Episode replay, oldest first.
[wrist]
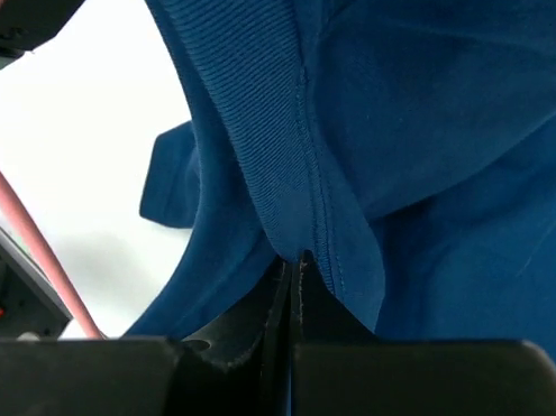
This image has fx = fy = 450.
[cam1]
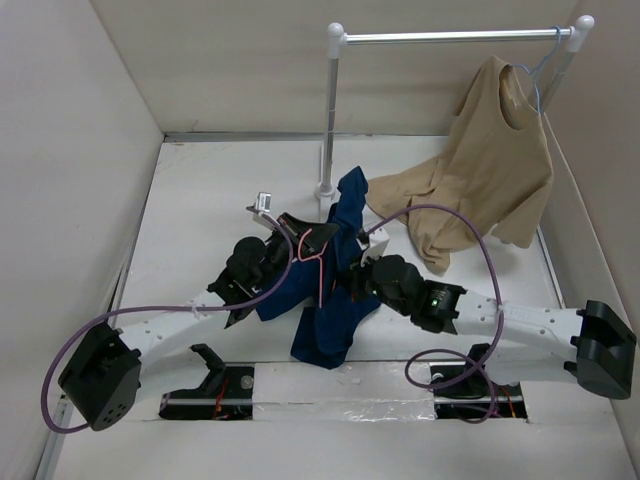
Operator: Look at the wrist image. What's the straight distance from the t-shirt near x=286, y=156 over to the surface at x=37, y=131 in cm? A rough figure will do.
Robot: around 40 centimeters
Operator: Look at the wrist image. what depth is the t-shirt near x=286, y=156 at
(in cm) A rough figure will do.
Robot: around 11 centimeters
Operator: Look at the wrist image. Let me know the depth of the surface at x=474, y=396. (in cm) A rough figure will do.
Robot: around 3 centimeters
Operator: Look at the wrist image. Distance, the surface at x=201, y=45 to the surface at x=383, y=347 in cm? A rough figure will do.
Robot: around 7 centimeters
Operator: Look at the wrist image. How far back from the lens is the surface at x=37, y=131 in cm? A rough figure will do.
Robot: around 44 centimeters
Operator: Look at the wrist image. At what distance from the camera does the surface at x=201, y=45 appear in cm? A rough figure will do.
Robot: around 8 centimeters
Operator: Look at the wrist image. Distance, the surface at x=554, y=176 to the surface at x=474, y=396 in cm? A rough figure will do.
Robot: around 23 centimeters
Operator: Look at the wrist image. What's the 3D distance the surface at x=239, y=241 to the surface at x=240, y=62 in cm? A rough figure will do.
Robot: around 6 centimeters
